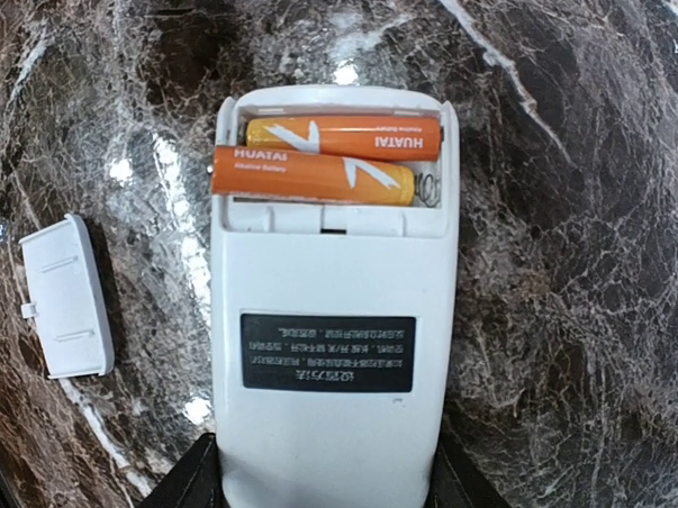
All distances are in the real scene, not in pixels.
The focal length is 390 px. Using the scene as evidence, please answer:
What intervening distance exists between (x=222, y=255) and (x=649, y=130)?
13.2 cm

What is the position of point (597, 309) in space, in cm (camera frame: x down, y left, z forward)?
(1.6, -7.5, 9.4)

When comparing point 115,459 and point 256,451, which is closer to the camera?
point 256,451

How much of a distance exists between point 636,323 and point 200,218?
0.436 feet

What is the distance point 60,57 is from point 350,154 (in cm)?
11.7

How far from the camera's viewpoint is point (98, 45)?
0.333 ft

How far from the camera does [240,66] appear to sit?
0.324 feet

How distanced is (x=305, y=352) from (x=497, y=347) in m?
0.053

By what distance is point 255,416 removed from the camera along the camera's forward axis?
0.080 m

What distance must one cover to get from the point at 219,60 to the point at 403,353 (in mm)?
93

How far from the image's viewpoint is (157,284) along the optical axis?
100mm

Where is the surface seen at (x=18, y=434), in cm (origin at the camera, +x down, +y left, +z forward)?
(7.2, 12.7, 10.5)

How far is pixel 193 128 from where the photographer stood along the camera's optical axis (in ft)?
0.326

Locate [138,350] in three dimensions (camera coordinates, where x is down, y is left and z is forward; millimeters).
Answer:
(28, 59, 101)

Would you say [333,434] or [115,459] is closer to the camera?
[333,434]

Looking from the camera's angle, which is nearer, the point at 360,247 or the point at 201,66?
the point at 360,247

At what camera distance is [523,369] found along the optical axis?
0.313 feet

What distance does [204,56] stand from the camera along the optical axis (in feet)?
0.326

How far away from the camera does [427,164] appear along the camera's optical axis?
82 mm

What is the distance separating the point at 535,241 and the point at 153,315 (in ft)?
0.355

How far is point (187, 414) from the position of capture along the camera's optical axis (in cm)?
10.0
